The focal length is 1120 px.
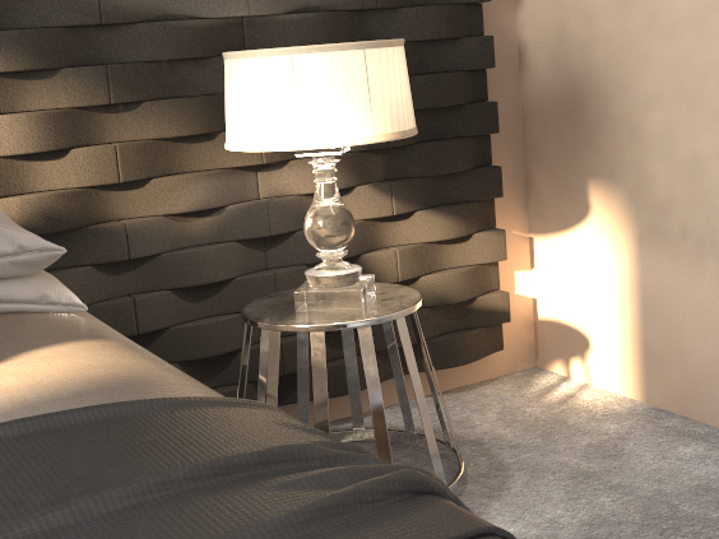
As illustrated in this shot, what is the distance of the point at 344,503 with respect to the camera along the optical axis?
3.96 ft

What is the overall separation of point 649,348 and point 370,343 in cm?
102

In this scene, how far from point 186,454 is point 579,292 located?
2.28 meters

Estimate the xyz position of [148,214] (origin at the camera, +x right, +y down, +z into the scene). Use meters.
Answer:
(-0.55, -0.14, 2.93)

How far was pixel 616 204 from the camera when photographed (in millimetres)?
3245

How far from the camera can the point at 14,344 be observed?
202 cm

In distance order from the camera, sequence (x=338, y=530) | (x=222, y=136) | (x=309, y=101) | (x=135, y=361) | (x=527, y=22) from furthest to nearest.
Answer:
(x=527, y=22), (x=222, y=136), (x=309, y=101), (x=135, y=361), (x=338, y=530)

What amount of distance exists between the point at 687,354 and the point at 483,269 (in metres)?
0.70

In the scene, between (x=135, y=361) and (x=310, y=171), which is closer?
(x=135, y=361)

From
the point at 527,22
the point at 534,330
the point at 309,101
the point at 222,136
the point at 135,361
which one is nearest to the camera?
the point at 135,361

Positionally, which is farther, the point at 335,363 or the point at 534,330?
the point at 534,330

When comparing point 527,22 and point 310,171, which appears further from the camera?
point 527,22

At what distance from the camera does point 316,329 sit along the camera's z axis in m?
2.58

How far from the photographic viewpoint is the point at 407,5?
3227 millimetres

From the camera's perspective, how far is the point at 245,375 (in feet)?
8.93

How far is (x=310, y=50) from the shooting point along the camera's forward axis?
8.03 feet

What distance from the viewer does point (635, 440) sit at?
300 centimetres

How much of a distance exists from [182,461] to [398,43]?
1.47 meters

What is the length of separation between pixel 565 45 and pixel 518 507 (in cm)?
143

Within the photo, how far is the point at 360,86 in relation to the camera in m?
2.48

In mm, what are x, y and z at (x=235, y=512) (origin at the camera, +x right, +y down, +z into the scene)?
(-131, 257, 1202)

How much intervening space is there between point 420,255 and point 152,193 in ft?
2.80

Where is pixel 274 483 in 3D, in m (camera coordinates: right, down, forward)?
(-0.10, 0.24, 1.28)
